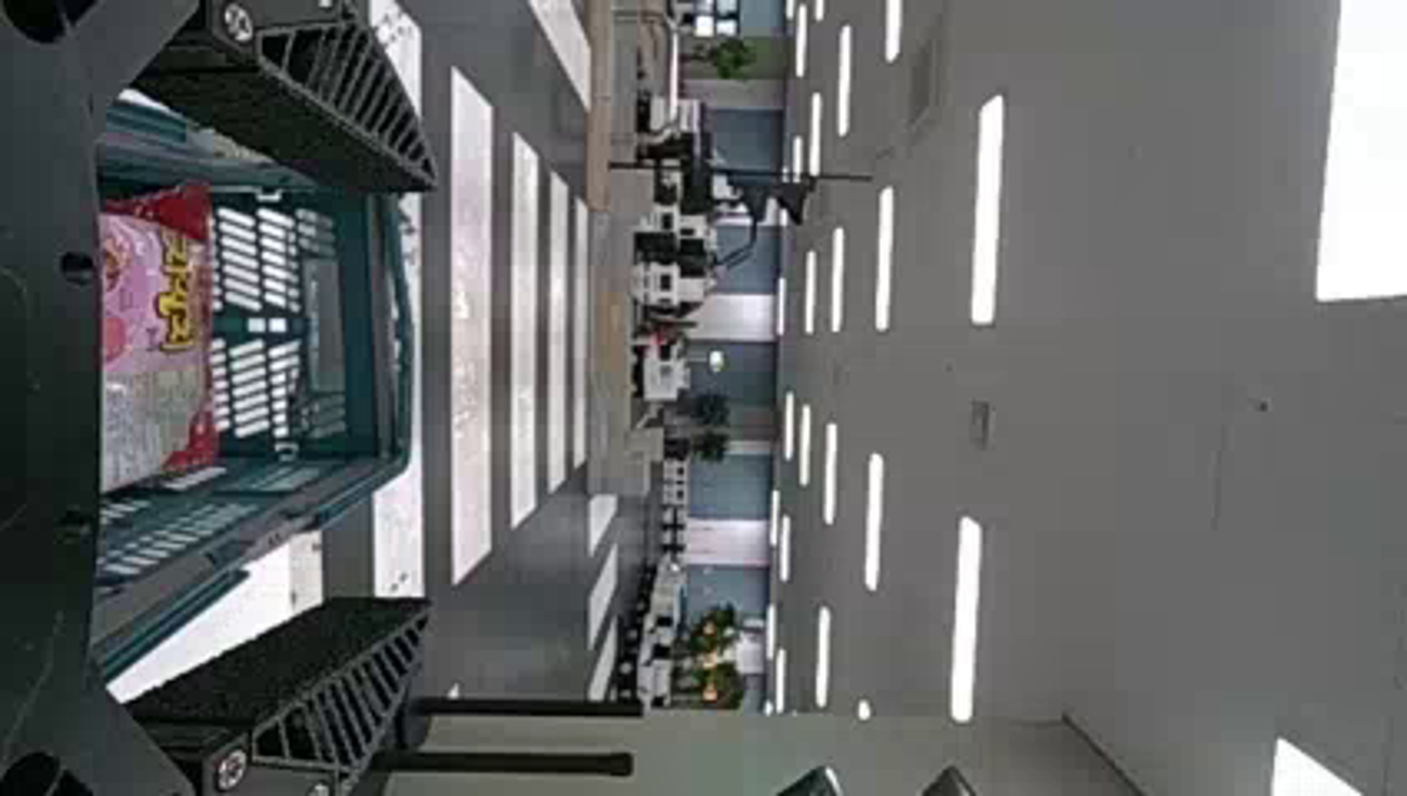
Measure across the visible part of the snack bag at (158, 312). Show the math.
True size ≈ 16.3 cm
Edges: (157, 197), (161, 472)
Size in pixels = √((161 - 157)² + (472 - 197)²) = 275 px
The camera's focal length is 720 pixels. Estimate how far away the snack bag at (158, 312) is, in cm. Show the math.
Depth = focal length × true size / size in pixels = 720 × 16.3 / 275 = 42.7 cm
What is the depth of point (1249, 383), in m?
2.09
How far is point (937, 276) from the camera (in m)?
5.02
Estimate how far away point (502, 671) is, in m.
4.02
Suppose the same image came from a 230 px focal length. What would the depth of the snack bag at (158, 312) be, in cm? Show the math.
Depth = focal length × true size / size in pixels = 230 × 16.3 / 275 = 13.6 cm
